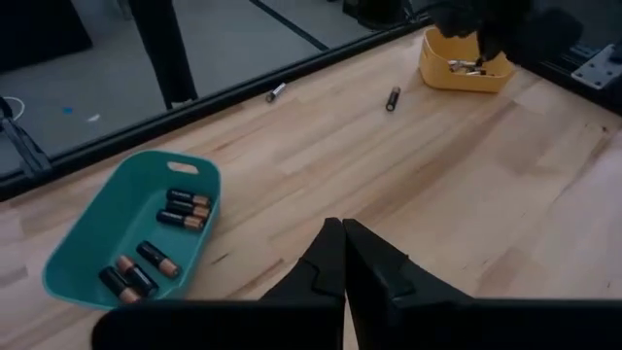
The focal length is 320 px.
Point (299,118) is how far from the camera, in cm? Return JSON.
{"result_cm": 46.0}
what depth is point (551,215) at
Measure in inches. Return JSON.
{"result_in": 14.9}
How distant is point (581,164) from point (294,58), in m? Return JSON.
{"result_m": 1.880}
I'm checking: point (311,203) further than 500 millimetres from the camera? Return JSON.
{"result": false}
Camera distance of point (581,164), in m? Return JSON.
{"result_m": 0.436}
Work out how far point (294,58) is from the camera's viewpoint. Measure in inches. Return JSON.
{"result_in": 81.8}
